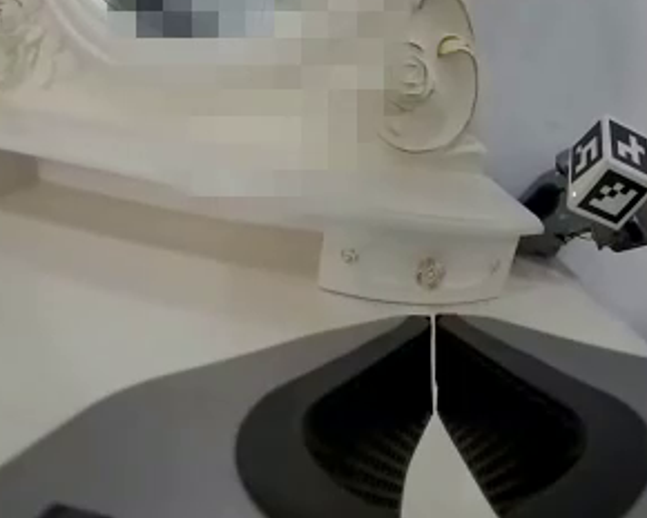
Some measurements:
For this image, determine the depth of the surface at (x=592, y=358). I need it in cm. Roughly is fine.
The depth is 7 cm.
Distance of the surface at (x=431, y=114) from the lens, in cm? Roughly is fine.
About 31 cm from the camera.
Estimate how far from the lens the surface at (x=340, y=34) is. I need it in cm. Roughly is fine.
28 cm, roughly.
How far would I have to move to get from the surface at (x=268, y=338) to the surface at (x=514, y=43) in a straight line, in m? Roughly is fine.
Best guess: 0.37 m.
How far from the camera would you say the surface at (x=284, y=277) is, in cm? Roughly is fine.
Close to 32 cm.
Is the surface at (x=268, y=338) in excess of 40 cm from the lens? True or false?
False
